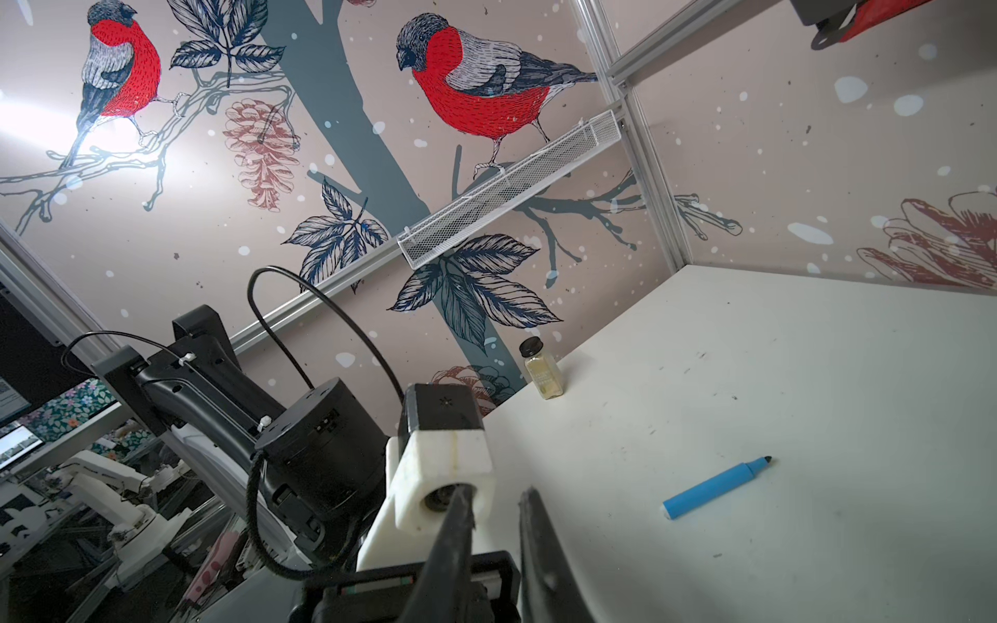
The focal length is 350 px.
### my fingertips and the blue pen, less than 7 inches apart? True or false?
False

